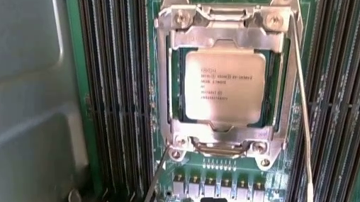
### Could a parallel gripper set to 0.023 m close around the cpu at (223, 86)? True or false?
false

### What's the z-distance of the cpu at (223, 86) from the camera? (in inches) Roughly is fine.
6

